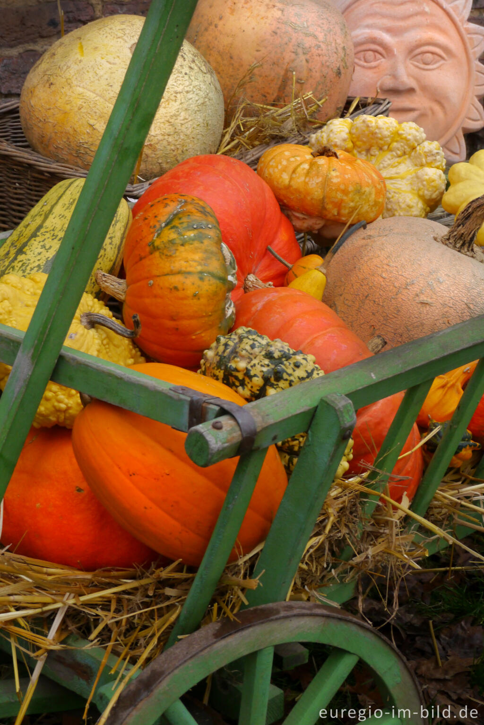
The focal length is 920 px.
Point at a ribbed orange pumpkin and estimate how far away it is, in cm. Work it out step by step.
Location: (168, 474)
Opposite edges: (77, 416), (264, 536)
Span in pixels = √((264 − 77)² + (536 − 416)²) = 222 px
True span ≈ 21.1 cm
Distance = focal length × true span ÷ span in pixels = 920 × 21.1 ÷ 222 = 87.4 cm
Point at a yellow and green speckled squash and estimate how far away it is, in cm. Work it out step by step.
Location: (264, 377)
Opposite edges: (225, 335), (347, 470)
Span in pixels = √((347 − 225)² + (470 − 335)²) = 182 px
True span ≈ 20.0 cm
Distance = focal length × true span ÷ span in pixels = 920 × 20.0 ÷ 182 = 101.1 cm
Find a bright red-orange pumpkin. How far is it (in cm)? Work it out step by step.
Location: (332, 357)
Opposite edges: (269, 289), (419, 483)
Span in pixels = √((419 − 269)² + (483 − 289)²) = 245 px
True span ≈ 29.5 cm
Distance = focal length × true span ÷ span in pixels = 920 × 29.5 ÷ 245 = 110.8 cm
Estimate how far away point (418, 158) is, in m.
1.620
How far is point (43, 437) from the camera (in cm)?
100.8
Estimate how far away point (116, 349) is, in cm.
107.4
